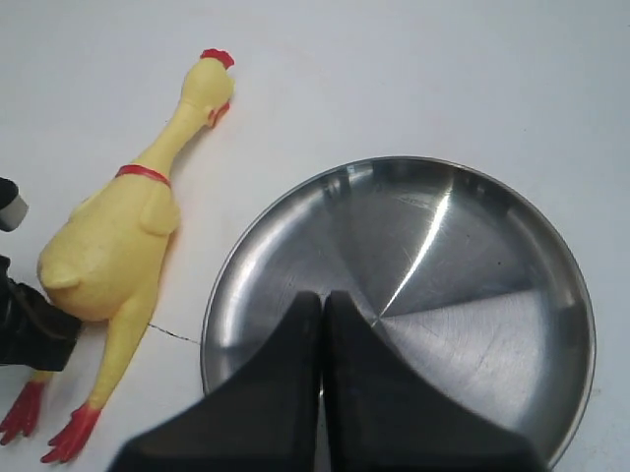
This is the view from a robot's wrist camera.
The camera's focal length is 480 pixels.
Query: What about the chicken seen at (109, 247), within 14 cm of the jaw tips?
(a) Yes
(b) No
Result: (b)
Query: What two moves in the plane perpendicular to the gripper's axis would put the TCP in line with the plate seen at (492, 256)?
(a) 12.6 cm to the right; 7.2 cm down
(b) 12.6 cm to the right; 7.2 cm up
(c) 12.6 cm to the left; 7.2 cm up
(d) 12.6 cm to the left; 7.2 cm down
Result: (a)
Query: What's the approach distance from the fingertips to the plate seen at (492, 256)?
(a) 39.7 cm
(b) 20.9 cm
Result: (b)
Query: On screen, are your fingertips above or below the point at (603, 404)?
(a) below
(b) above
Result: (b)
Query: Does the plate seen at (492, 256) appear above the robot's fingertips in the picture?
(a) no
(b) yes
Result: (b)
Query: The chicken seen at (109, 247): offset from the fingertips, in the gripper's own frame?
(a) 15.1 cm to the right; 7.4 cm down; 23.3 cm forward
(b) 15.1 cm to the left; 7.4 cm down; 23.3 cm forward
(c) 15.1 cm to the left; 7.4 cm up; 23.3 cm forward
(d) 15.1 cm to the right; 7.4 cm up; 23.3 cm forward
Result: (b)
